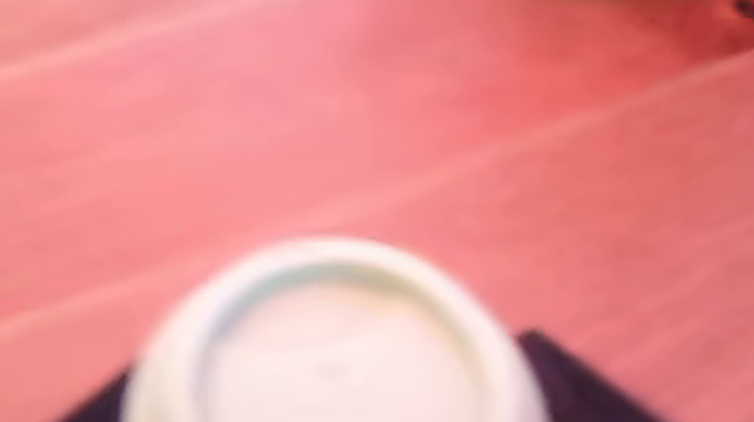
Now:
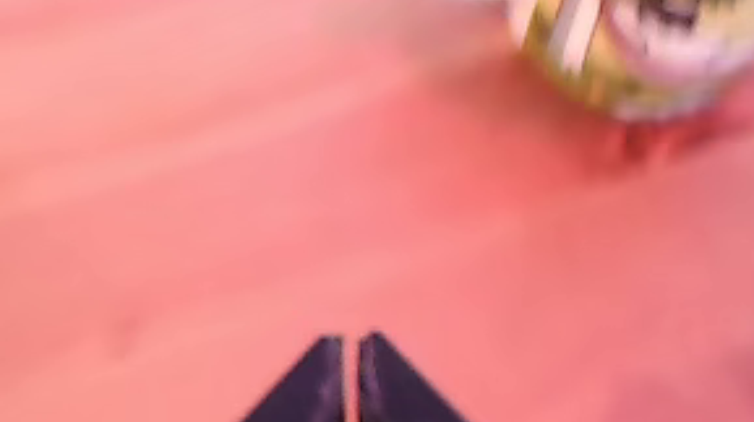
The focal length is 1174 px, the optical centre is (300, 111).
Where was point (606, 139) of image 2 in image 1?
[710, 5]
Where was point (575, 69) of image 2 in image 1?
out of view
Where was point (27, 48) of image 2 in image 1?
out of view
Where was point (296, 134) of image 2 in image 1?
[235, 22]
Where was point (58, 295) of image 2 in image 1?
out of view
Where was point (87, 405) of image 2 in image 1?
out of view
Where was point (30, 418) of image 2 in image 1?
out of view
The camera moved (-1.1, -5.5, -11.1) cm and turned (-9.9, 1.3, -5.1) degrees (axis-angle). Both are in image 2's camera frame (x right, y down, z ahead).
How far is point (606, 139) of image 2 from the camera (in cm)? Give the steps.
Match in image 1: (710, 5)
Lens distortion: small
With the camera's turn undone = (710, 5) rotated by (9.9, -1.3, 5.1) degrees = (709, -166)
Parallax in y = -166 - 139 = -305 px
Pixels from centre = -166 - 111 = -277 px
Depth = (focal length * move down - pixels from centre * move ahead) / parallax = (1174 * (-5.5) - (-277) * (-11.1)) / (-305) = (-6457 - 3074.7) / (-305) = -9531.7 / (-305) = 31.3 cm
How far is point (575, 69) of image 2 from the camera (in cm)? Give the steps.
Match in image 1: out of view, so can't triangulate
Estimated depth ~ 30.9 cm
